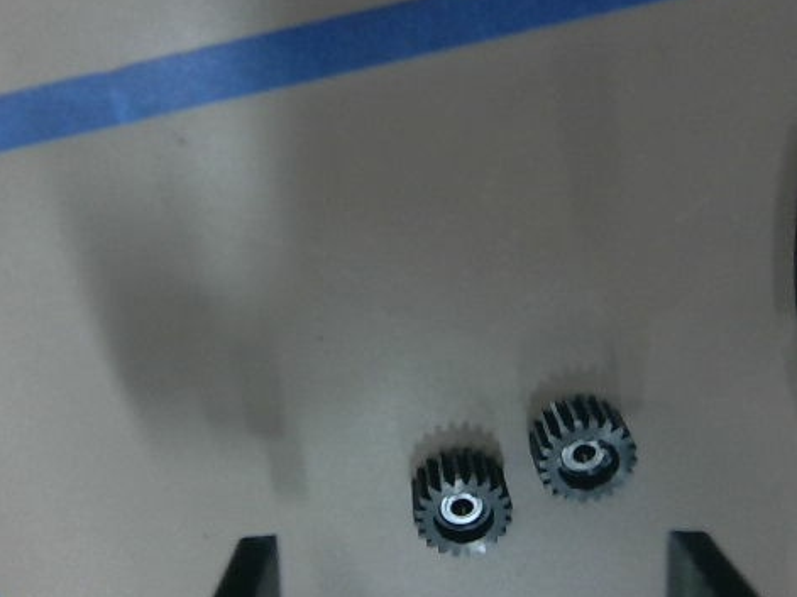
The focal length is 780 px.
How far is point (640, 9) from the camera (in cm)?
14.4
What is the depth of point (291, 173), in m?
0.151
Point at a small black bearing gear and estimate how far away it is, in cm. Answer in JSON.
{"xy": [462, 506], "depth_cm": 17.6}
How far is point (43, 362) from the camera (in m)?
0.162
